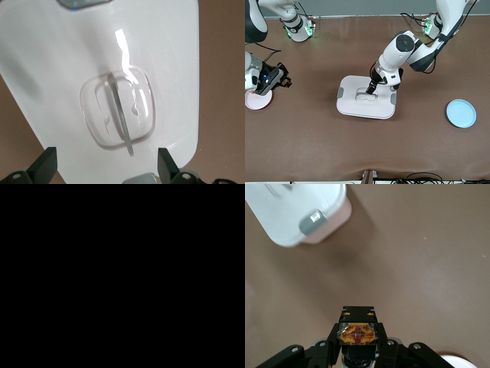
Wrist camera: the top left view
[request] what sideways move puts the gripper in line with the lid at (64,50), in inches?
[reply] 1.9 inches to the left, roughly.
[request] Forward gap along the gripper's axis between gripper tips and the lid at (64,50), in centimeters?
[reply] 3.1 centimeters in the pointing direction.
